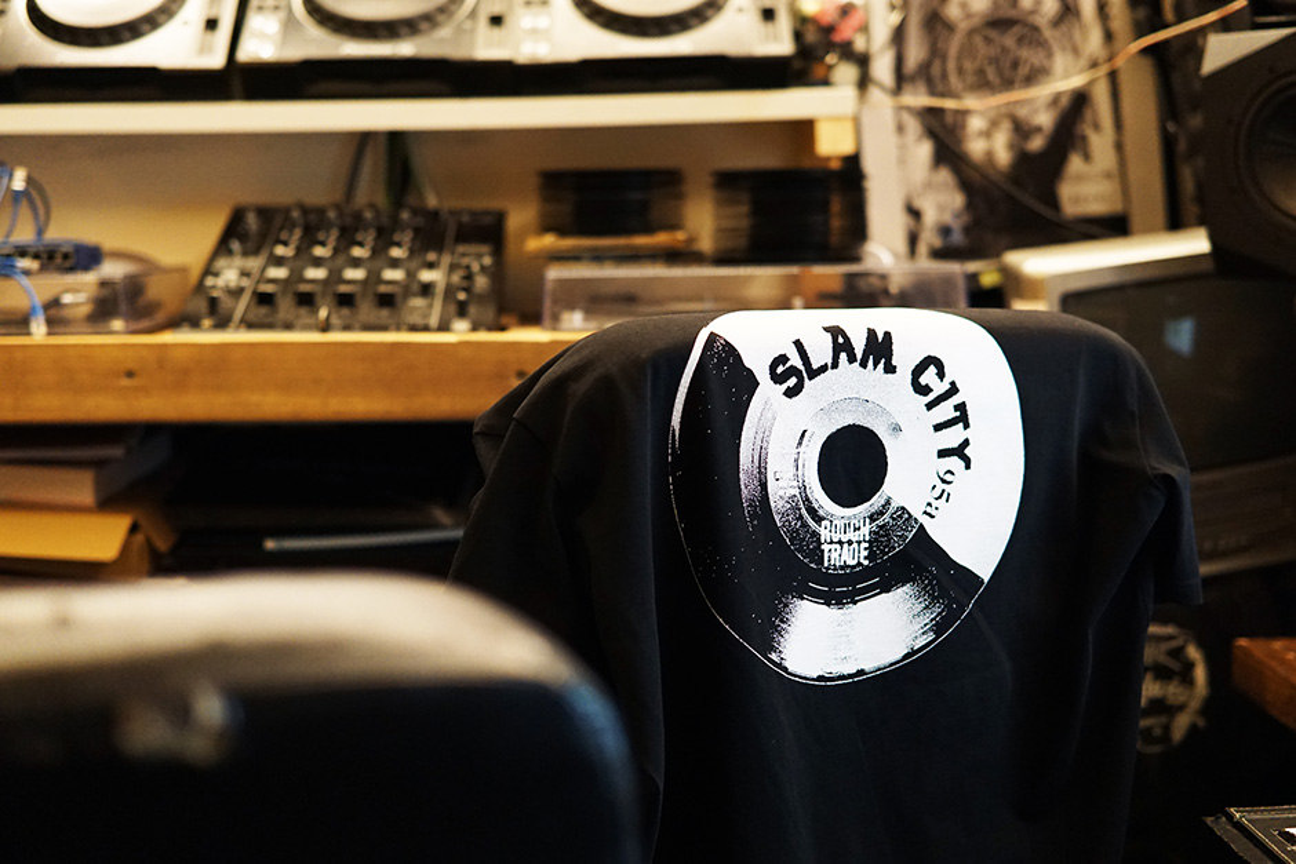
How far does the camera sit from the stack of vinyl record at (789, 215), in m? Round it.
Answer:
2.00 metres.
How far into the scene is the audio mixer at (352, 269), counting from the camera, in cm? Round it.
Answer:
194 centimetres.
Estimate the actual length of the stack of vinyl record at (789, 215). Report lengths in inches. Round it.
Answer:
7 inches.
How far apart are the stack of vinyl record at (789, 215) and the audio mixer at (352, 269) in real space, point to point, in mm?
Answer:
493 millimetres.
